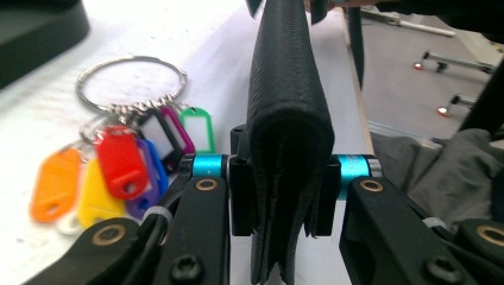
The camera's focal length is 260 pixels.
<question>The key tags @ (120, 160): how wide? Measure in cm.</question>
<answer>2.3 cm</answer>
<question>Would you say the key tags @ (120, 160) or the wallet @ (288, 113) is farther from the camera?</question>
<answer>The key tags</answer>
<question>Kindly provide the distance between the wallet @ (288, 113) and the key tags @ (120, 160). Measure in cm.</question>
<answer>11.8 cm</answer>
